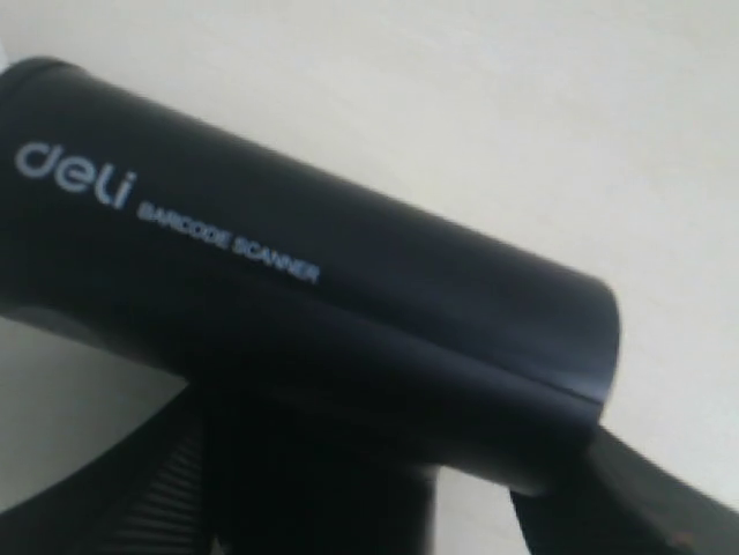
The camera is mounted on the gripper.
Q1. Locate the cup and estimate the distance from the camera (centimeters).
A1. no cup in view

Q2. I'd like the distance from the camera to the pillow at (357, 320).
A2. not found

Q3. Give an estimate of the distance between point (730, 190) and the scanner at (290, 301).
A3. approximately 14.3 centimetres

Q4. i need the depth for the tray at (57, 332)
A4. not in this picture

